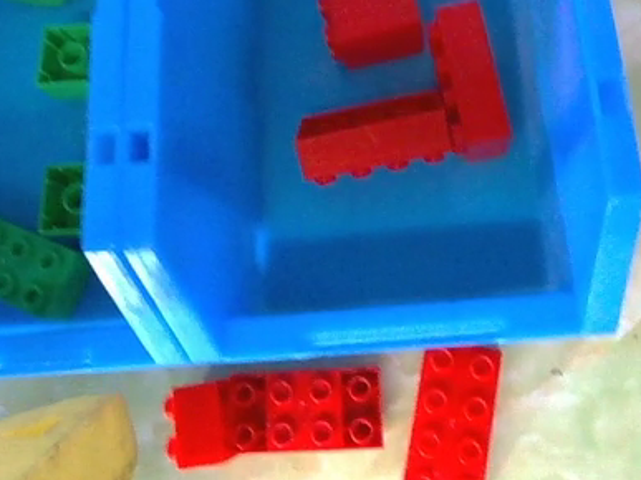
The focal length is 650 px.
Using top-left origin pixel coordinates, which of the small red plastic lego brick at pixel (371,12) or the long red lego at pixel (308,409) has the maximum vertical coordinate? the long red lego
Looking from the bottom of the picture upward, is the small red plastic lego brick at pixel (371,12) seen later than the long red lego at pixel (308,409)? yes
